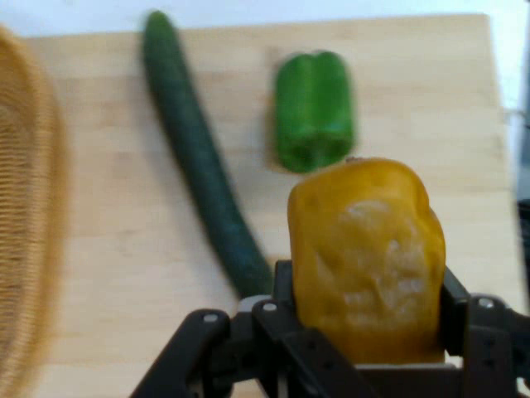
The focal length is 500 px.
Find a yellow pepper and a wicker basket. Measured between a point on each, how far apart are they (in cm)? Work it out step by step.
Yellow pepper: at (367, 256), depth ≈ 13.8 cm
Wicker basket: at (21, 248), depth ≈ 39.6 cm
Offset across the image ≈ 22.0 cm
Depth offset = 39.6 − 13.8 = 25.8 cm
Distance = √(offset across the image² + depth offset²) = √(22.0² + 25.8²) = 33.9 cm
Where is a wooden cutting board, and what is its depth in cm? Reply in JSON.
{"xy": [116, 273], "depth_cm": 39.1}
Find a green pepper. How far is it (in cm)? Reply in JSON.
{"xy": [313, 109], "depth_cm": 35.3}
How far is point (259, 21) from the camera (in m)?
0.450
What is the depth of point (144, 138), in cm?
42.3
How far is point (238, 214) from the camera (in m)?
0.373
